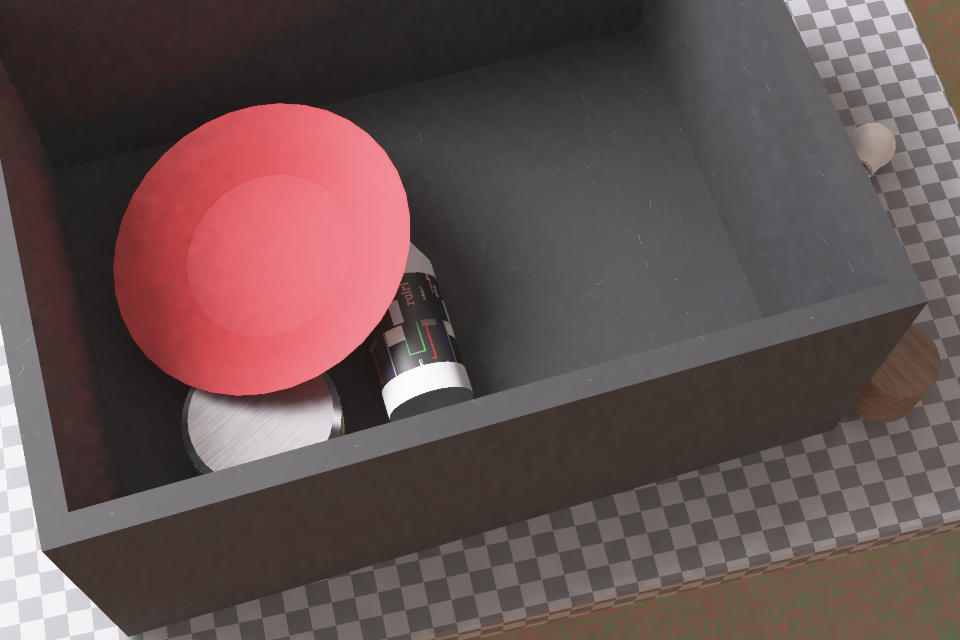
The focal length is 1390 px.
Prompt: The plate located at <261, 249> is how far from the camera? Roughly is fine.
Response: 0.77 m

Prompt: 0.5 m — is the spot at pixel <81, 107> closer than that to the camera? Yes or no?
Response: no

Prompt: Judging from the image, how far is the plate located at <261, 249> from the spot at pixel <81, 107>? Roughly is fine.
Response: 0.13 m

